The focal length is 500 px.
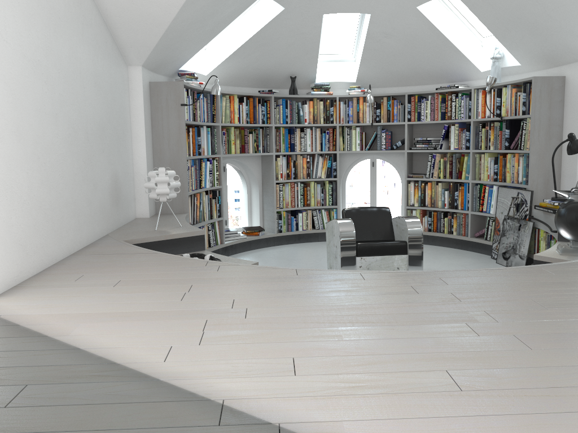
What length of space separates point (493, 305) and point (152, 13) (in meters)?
3.40

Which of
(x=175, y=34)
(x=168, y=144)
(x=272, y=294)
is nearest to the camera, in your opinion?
(x=272, y=294)

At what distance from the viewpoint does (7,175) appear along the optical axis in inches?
101

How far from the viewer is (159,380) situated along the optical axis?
153 centimetres

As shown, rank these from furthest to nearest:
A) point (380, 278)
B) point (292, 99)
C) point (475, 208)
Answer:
point (292, 99)
point (475, 208)
point (380, 278)

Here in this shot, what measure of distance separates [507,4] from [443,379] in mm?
4409

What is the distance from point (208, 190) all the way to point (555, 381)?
4883 mm

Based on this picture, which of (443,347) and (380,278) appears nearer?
(443,347)

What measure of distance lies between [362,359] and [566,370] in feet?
2.06

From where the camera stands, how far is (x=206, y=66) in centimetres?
611

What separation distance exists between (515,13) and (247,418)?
4882mm

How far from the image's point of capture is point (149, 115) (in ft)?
16.6

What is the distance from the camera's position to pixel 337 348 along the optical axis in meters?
1.74

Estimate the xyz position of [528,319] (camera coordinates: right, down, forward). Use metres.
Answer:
(0.95, 0.47, 1.98)

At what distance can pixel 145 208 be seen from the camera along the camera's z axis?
4.97 metres

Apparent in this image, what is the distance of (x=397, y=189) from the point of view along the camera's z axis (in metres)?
32.2

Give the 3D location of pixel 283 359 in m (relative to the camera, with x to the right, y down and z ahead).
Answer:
(-0.02, 0.53, 1.66)

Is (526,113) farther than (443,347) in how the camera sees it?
Yes

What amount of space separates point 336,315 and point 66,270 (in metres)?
1.71

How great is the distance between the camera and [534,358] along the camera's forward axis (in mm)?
1632

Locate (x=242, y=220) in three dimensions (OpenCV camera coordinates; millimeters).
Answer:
(-2626, 1053, 28217)

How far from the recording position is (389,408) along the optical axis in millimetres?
1345

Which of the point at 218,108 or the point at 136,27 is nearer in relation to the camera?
the point at 136,27
